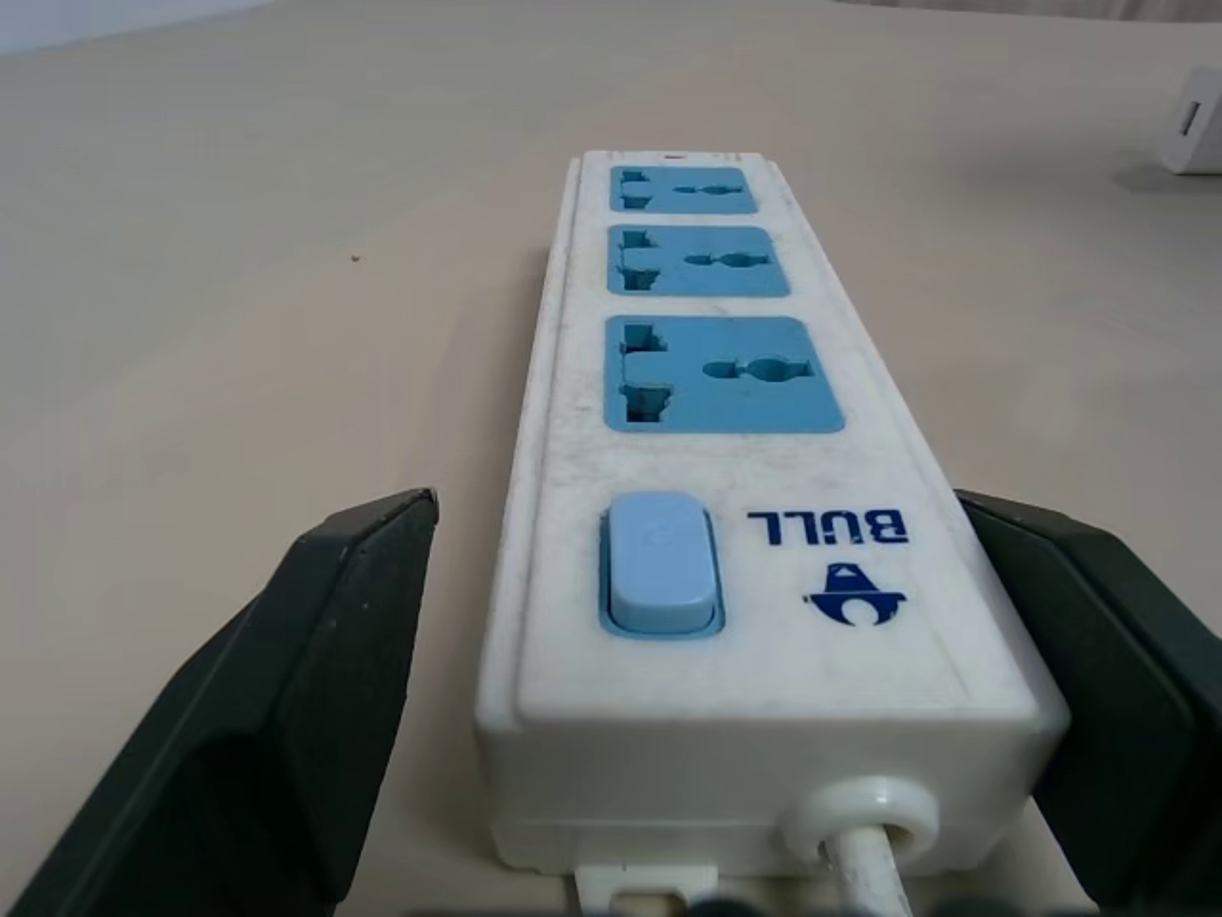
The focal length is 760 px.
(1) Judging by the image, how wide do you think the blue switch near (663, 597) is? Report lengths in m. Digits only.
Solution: 0.011
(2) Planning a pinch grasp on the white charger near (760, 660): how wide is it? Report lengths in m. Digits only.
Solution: 0.055
